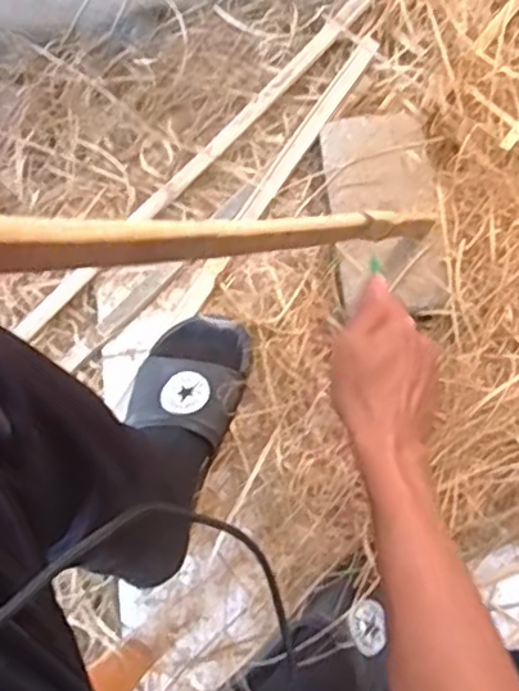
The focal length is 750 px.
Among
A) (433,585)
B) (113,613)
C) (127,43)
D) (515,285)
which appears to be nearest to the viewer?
(433,585)

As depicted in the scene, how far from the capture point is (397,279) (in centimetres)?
72.0

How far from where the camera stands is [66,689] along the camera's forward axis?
388mm

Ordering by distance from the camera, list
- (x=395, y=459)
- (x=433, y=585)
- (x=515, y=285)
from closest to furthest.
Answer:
1. (x=433, y=585)
2. (x=395, y=459)
3. (x=515, y=285)

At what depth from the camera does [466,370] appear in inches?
26.90

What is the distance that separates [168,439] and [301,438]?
0.122m

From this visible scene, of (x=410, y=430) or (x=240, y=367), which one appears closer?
(x=410, y=430)

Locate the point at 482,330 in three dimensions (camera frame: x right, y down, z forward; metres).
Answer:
(0.211, -0.014, 0.689)

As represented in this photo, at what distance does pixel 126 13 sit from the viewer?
844mm

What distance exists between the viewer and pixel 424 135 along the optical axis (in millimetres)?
754

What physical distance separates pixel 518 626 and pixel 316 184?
481 mm

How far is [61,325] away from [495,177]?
1.594 ft

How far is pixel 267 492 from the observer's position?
2.368 feet

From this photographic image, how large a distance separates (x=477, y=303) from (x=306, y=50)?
13.27 inches

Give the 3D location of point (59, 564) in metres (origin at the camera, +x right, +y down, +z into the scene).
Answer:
(-0.082, 0.091, 0.332)

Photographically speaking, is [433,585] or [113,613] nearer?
[433,585]

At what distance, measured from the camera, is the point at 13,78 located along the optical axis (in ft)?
2.869

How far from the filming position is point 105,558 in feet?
1.979

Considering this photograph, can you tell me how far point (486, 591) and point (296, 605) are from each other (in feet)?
0.606

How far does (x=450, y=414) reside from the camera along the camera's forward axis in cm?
67.8

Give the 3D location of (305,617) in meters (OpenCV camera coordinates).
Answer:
(0.042, 0.239, 0.678)

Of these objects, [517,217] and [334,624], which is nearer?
[334,624]
